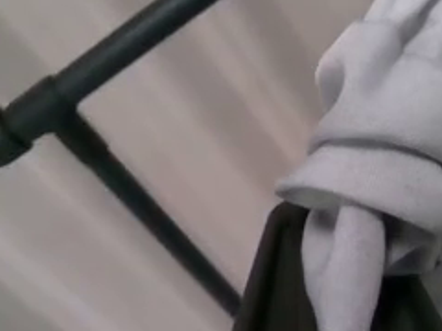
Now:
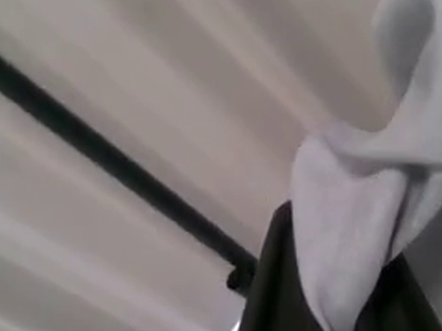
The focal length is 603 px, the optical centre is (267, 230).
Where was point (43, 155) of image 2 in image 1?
[105, 230]
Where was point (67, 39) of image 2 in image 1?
[149, 131]
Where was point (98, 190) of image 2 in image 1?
[148, 268]
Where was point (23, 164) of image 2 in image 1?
[85, 236]
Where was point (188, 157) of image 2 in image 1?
[236, 249]
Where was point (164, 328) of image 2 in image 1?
out of view
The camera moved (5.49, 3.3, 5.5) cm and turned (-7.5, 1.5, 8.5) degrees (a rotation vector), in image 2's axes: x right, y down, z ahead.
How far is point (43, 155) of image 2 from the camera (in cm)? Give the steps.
In image 1: (105, 230)
Lens distortion: small
Corrected for the turn = (105, 230) rotated by (7.5, -1.5, -8.5) degrees = (83, 176)
Shift in x = 83 − 43 = 40 px
Pixels from centre = 83 − 267 = -184 px
Depth = (focal length × move right − pixels from centre × move ahead) ÷ shift = (603 × 5.49 − (-184) × 5.5) ÷ 40 = (3310.47 − (-1012)) ÷ 40 = 4322.47 ÷ 40 = 108.1 cm
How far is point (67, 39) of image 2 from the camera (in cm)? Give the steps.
In image 1: (149, 131)
Lens distortion: small
Corrected for the turn = (149, 131) rotated by (7.5, -1.5, -8.5) degrees = (109, 68)
Shift in x = 109 − 67 = 42 px
Pixels from centre = 109 − 267 = -158 px
Depth = (focal length × move right − pixels from centre × move ahead) ÷ shift = (603 × 5.49 − (-158) × 5.5) ÷ 42 = (3310.47 − (-869)) ÷ 42 = 4179.47 ÷ 42 = 99.5 cm
